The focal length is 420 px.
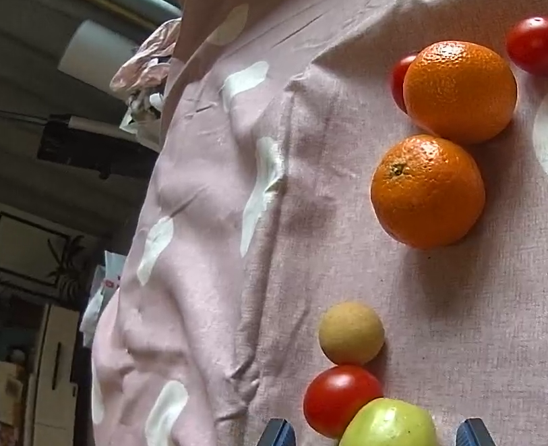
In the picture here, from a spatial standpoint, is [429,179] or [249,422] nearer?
[429,179]

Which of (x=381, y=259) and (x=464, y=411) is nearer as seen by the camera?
(x=464, y=411)

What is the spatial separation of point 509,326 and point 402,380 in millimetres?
47

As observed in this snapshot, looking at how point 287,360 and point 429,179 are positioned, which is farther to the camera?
point 287,360

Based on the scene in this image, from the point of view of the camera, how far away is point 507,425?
103 millimetres

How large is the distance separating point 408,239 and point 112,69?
3.624 feet

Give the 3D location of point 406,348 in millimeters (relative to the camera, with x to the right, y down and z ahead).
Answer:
(51, 48, 148)

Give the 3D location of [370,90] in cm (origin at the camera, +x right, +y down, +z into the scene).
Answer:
(5.0, -7.6, 22.2)

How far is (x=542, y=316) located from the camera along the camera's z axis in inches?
4.36

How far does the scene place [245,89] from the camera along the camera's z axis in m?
0.366

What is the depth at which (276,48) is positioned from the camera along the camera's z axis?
38.3cm

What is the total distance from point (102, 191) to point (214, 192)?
1.868 m

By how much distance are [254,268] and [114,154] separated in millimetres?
1250

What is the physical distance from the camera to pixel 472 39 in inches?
6.89

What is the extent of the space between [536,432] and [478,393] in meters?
0.025

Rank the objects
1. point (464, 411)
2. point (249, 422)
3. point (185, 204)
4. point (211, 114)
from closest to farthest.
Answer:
point (464, 411) → point (249, 422) → point (185, 204) → point (211, 114)

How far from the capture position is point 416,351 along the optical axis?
0.144 metres

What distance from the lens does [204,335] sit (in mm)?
227

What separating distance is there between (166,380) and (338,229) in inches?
7.22

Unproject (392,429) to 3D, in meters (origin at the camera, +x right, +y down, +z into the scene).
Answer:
(0.034, 0.061, 0.109)

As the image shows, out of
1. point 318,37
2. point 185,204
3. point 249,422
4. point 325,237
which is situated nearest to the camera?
point 249,422

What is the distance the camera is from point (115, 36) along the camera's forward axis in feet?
3.313

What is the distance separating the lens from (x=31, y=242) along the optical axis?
2104 millimetres
